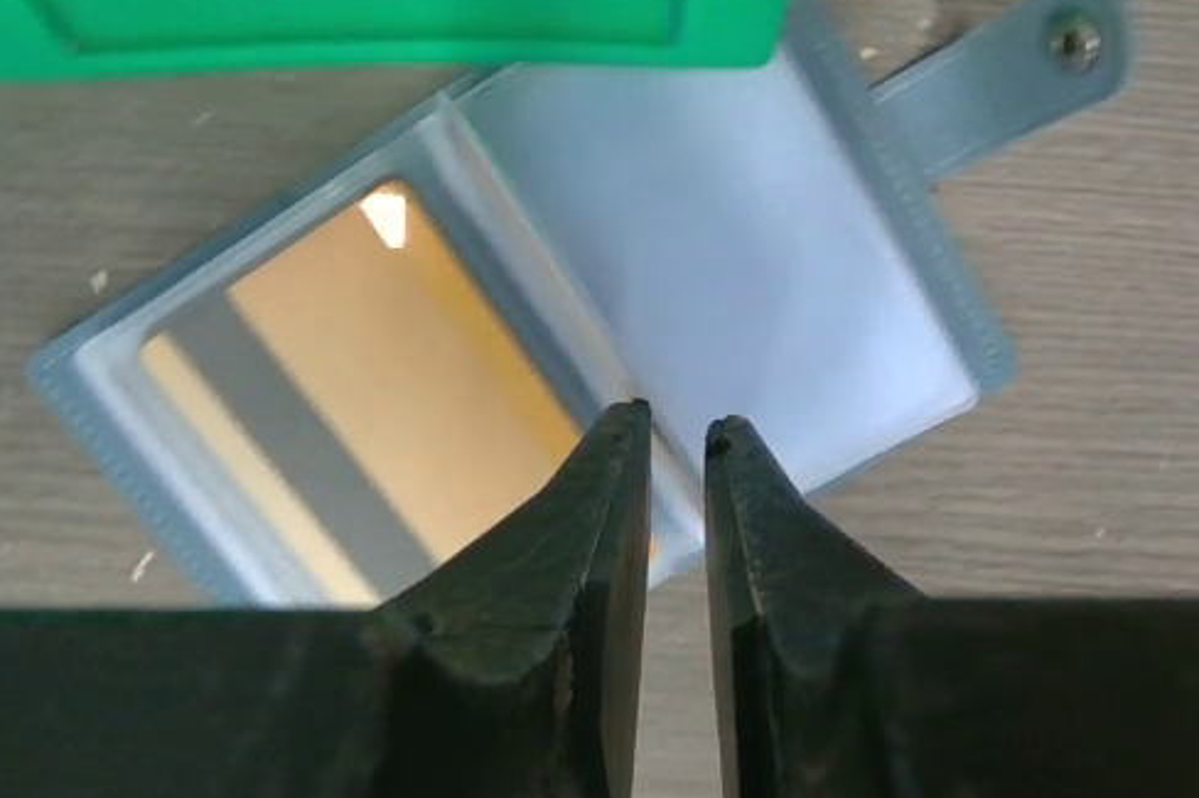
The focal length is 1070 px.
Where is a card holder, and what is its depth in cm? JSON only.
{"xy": [610, 234], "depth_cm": 20.1}
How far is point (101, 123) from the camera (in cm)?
19.0
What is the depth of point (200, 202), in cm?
19.4
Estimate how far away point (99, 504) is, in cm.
20.5
